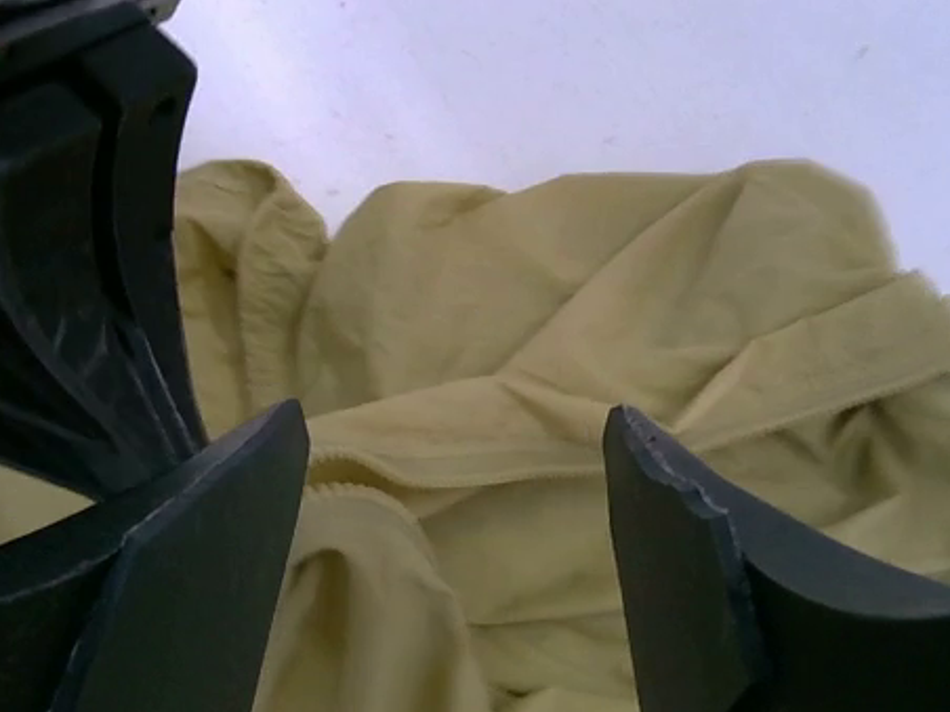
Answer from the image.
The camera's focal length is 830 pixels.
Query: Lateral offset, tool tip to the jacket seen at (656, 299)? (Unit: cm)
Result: right 7.8
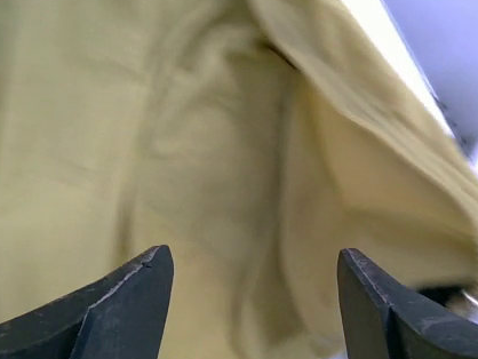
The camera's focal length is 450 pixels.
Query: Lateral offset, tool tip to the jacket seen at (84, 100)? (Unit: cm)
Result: left 10.4
